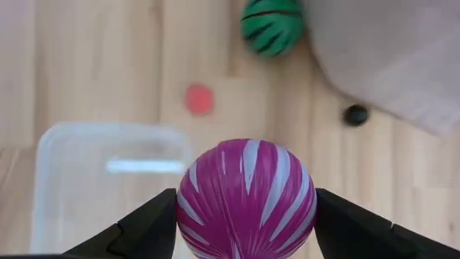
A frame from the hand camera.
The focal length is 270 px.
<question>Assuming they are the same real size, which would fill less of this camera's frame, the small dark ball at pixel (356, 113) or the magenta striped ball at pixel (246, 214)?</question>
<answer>The small dark ball</answer>
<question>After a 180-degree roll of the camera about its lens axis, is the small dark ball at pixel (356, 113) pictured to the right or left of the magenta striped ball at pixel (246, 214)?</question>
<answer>Left</answer>
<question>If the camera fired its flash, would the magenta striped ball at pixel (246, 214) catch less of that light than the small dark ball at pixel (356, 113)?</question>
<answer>No</answer>
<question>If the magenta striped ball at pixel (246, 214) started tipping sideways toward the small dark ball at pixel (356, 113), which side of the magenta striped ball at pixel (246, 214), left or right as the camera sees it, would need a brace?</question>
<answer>Right</answer>
